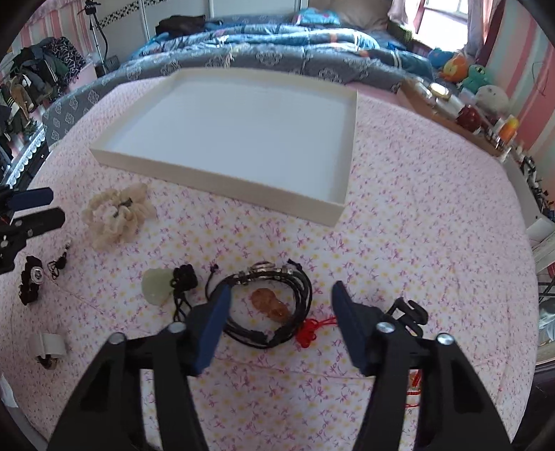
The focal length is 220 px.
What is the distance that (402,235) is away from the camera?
0.635 ft

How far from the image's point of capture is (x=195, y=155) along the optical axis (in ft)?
0.766

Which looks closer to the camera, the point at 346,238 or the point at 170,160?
the point at 346,238

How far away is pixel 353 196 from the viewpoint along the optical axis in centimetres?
21.4

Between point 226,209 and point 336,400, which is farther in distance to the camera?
point 226,209

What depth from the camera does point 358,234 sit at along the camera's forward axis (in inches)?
7.58

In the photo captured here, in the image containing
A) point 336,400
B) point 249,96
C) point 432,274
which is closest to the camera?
point 336,400

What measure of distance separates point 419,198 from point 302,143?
15.6cm

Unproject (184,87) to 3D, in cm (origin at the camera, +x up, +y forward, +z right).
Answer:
(26.2, 32.5, -17.7)

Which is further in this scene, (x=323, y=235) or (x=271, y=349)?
(x=323, y=235)

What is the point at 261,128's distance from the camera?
0.257m

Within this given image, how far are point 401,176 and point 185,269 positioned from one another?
256 mm

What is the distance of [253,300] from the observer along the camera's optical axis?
0.524 ft

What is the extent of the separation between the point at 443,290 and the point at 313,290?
0.454ft

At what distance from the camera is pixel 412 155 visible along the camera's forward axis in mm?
257

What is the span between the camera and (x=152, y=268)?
160 mm

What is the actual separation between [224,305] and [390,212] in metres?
0.187

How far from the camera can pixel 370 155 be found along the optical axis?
0.248 m

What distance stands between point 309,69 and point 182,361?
0.730 meters

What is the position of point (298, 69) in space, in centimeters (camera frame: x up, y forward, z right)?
(48.7, 55.4, 6.5)

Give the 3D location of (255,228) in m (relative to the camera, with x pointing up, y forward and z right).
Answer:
(-0.002, 0.191, -0.019)

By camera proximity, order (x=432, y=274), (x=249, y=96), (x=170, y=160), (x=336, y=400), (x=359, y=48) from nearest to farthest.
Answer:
(x=336, y=400), (x=432, y=274), (x=170, y=160), (x=249, y=96), (x=359, y=48)

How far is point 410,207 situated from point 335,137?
127 millimetres
